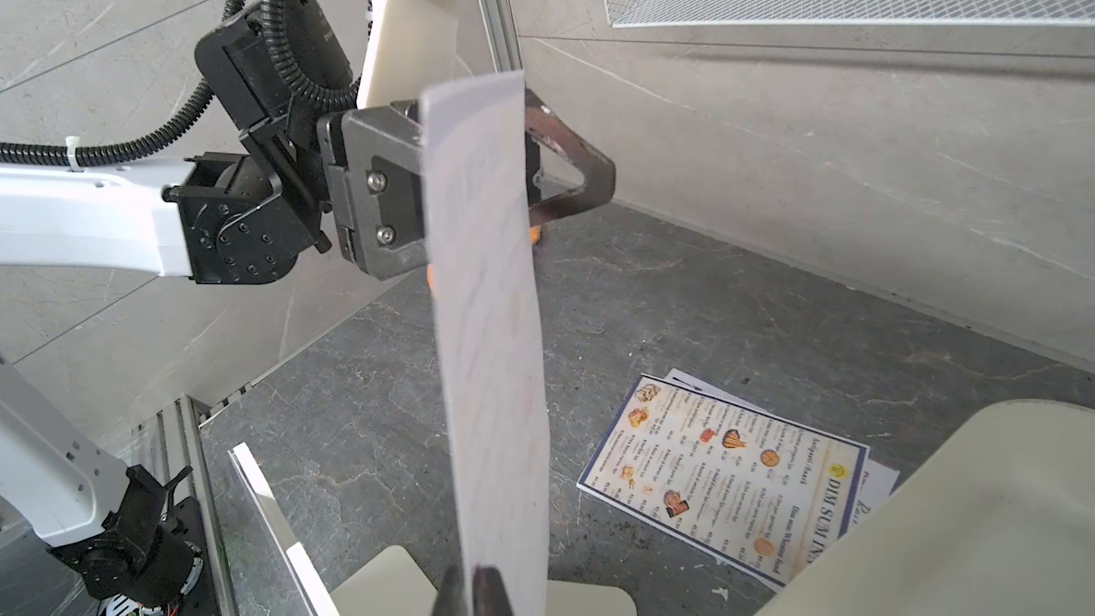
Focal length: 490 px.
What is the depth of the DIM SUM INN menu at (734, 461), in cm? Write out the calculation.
Actual span ≈ 13.9 cm
Endpoints: (693, 543), (760, 411)
Apparent span = √((760 - 693)² + (543 - 411)²) = 148 px
Depth = focal length · actual span / apparent span = 490 · 13.9 / 148 = 46.0 cm
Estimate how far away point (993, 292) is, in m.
0.46
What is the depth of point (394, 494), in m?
0.53
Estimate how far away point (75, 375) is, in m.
0.70
